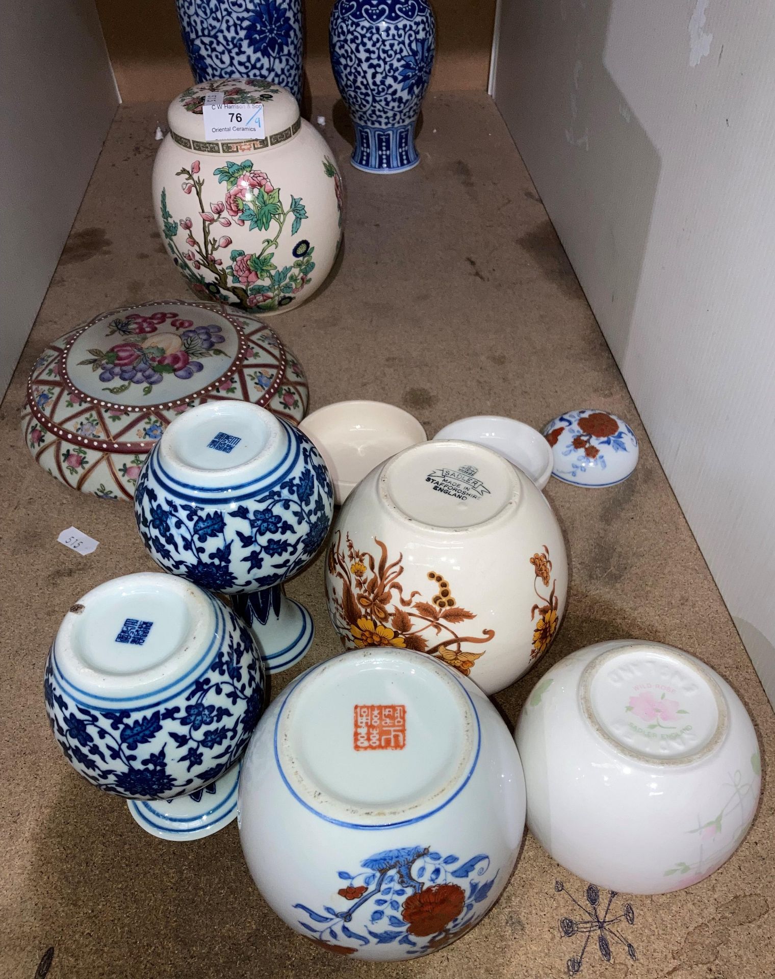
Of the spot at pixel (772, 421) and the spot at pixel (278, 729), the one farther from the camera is the spot at pixel (772, 421).
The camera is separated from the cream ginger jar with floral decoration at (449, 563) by 25.1 inches.
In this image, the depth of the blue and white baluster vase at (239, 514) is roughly 24.7 inches.
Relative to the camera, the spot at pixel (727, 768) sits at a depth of 23.7 inches.
